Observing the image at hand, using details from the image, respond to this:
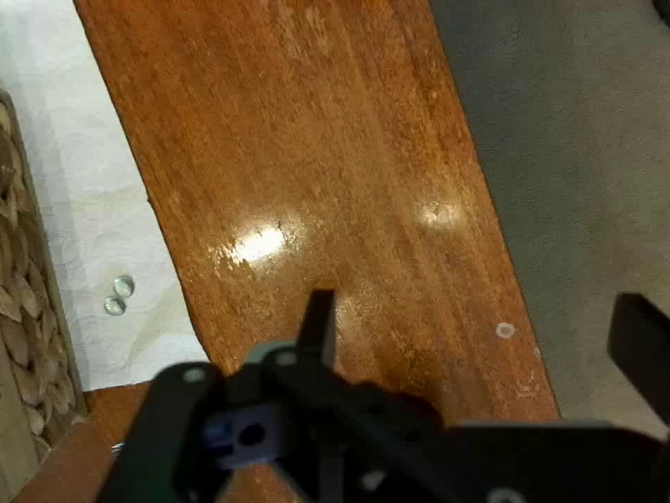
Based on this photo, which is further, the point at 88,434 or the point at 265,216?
the point at 88,434

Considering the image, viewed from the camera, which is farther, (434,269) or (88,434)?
(88,434)

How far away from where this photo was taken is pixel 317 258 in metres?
0.43

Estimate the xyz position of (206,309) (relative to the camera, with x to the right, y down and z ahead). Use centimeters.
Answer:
(-11.3, 5.2, 46.3)

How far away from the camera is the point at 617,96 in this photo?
3.547ft

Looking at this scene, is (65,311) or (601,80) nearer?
(65,311)

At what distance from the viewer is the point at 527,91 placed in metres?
1.11

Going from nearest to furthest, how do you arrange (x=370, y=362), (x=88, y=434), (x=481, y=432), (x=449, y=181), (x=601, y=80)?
(x=481, y=432)
(x=449, y=181)
(x=370, y=362)
(x=88, y=434)
(x=601, y=80)

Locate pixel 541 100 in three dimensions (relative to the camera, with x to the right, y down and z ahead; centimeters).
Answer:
(46.2, -33.6, 111.1)

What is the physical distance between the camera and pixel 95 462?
547 millimetres

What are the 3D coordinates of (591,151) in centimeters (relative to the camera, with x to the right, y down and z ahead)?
(58.5, -22.9, 112.8)

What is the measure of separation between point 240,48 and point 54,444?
36.9 cm

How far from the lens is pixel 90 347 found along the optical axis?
19.46 inches

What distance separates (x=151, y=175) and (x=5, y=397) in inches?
7.96

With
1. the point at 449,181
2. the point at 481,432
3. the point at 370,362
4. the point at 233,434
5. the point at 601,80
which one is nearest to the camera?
the point at 481,432

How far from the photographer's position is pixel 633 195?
114.2 centimetres

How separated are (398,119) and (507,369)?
23.4 cm

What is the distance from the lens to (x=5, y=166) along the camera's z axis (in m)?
0.42

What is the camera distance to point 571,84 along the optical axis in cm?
109.1

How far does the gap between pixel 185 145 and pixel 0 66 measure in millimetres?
153

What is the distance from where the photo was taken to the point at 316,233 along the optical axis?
42.4cm

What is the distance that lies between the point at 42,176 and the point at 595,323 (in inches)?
48.79

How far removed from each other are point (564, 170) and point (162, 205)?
993mm
